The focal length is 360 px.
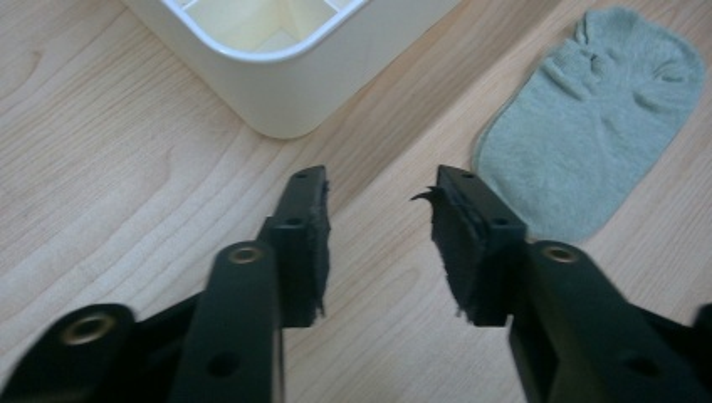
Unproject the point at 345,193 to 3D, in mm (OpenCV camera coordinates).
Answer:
(-5, -3, 186)

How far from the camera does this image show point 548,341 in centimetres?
6.4

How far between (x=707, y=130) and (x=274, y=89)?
0.246 meters

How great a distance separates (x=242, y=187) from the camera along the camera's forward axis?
0.183m

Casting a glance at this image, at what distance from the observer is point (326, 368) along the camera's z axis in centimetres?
16.3

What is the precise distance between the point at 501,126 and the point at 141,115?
19.1 centimetres

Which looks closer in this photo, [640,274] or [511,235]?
[511,235]

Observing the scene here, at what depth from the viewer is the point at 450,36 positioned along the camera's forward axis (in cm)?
21.6

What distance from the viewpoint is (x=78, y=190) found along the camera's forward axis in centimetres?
17.7

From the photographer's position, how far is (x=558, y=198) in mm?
191

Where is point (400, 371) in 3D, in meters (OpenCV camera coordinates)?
(0.021, 0.078, 0.164)

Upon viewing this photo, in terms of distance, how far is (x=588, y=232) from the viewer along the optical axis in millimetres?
188

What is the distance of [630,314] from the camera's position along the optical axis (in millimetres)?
58

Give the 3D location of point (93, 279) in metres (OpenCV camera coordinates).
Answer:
(-0.121, 0.036, 0.166)

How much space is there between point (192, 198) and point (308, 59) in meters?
0.097

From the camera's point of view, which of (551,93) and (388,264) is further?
(551,93)

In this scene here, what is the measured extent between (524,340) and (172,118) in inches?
7.45

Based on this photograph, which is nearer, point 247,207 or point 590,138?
point 247,207

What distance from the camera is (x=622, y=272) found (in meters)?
0.184

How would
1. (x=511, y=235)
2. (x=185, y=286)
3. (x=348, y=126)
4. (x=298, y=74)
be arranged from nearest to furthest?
(x=511, y=235) → (x=298, y=74) → (x=185, y=286) → (x=348, y=126)

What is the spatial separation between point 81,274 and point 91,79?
0.103 m

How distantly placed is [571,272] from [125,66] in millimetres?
226

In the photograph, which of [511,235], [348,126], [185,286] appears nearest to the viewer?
[511,235]
